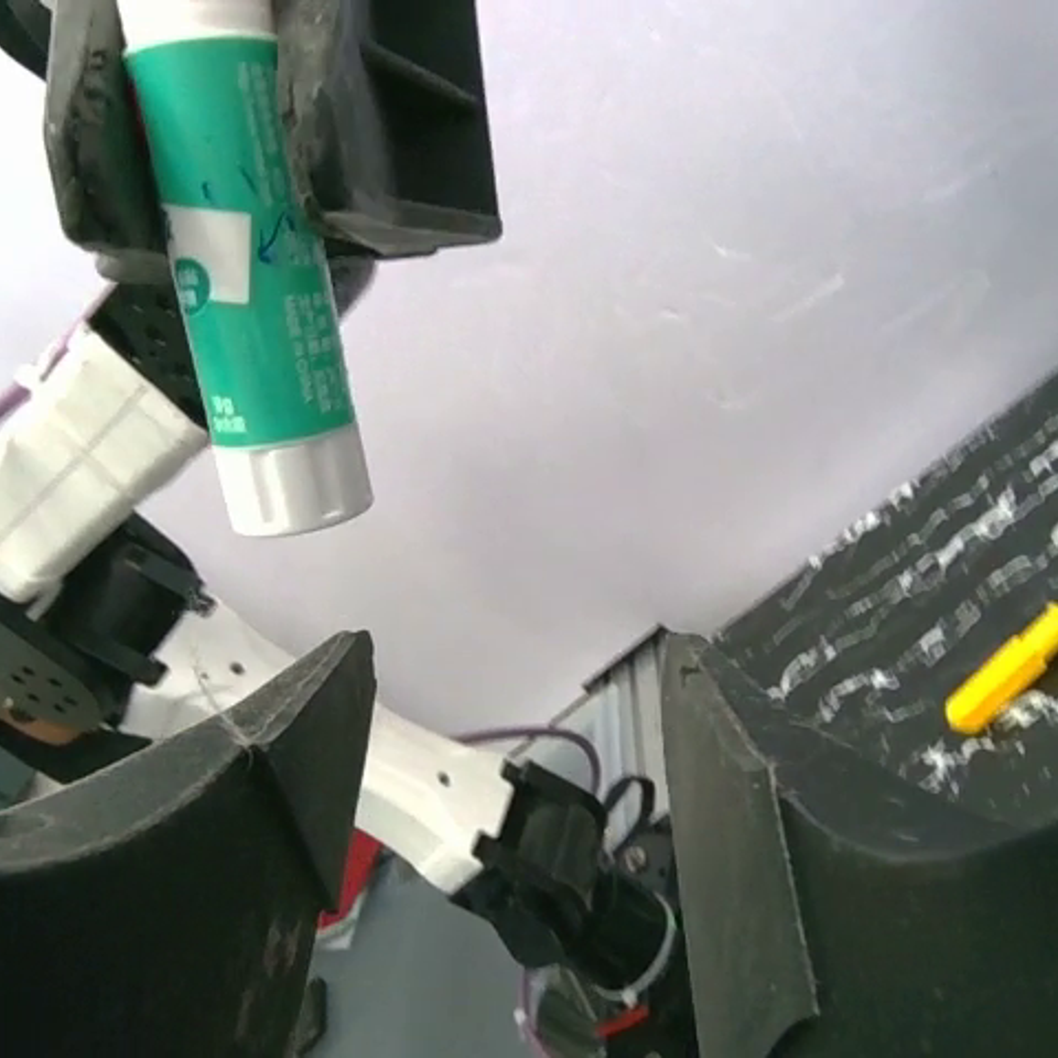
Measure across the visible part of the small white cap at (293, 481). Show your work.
Physical span ≈ 1.0 cm
Opposite edges: (288, 446), (302, 531)
Apparent span = √((302 − 288)² + (531 − 446)²) = 86 px
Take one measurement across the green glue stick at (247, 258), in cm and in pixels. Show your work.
Physical span ≈ 1.8 cm
Opposite edges: (172, 275), (321, 243)
Apparent span = √((321 − 172)² + (275 − 243)²) = 152 px
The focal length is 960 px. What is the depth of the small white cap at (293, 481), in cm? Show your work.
Depth = focal length × physical span / apparent span = 960 × 1.0 / 86 = 11.2 cm
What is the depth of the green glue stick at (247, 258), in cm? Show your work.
Depth = focal length × physical span / apparent span = 960 × 1.8 / 152 = 11.4 cm
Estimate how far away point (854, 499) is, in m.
0.734
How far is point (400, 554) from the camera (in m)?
0.795
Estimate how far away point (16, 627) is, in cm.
42.9
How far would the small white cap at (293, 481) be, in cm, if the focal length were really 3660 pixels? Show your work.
Depth = focal length × physical span / apparent span = 3660 × 1.0 / 86 = 42.6 cm
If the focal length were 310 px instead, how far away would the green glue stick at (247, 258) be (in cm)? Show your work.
Depth = focal length × physical span / apparent span = 310 × 1.8 / 152 = 3.7 cm
